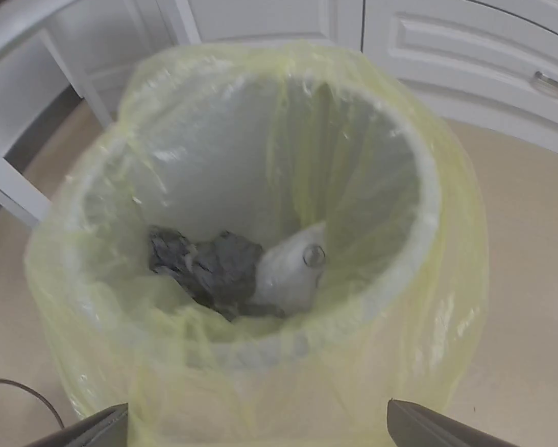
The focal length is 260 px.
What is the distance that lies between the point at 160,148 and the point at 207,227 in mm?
87

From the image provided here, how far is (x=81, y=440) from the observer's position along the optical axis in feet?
0.134

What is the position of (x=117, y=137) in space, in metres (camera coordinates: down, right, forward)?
(-0.071, -0.123, 0.183)

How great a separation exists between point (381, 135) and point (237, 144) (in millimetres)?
118

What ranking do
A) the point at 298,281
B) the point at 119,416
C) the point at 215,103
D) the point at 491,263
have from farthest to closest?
the point at 491,263 > the point at 298,281 > the point at 215,103 > the point at 119,416

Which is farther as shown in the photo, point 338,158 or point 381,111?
point 338,158

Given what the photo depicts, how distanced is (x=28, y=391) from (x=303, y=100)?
1.961ft

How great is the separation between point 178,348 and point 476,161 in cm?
59.9

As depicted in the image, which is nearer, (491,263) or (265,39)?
(491,263)

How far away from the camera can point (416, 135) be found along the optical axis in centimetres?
15.2

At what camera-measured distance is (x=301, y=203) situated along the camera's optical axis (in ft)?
0.906

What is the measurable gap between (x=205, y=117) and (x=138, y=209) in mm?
91

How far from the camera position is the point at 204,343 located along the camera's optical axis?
0.090m

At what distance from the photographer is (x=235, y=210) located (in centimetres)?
26.3

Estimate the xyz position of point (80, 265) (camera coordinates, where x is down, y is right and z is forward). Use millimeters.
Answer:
(19, -110, 123)

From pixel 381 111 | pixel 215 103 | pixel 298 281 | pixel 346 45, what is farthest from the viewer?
pixel 346 45

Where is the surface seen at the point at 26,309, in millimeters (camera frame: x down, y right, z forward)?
(149, -511, 377)

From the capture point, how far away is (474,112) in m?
0.503

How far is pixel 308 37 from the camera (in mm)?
483

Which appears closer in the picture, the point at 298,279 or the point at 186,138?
the point at 186,138

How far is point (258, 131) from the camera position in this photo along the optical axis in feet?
0.750

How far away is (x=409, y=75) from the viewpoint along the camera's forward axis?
48.7 cm

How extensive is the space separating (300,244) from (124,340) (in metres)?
0.200
